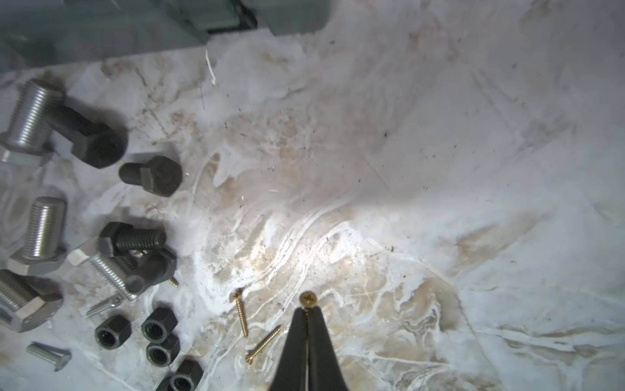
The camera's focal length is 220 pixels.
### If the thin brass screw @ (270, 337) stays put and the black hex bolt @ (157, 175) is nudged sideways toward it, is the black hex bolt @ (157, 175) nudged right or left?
right

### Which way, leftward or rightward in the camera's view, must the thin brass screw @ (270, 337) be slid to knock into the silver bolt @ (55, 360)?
leftward

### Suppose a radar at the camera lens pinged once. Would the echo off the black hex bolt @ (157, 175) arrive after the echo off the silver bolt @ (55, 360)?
no

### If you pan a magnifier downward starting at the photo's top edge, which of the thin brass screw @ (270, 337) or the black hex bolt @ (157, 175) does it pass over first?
the black hex bolt

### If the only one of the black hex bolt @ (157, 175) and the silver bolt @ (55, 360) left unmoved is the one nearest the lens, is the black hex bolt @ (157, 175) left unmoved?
yes

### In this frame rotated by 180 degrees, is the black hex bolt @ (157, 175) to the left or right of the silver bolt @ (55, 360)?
left

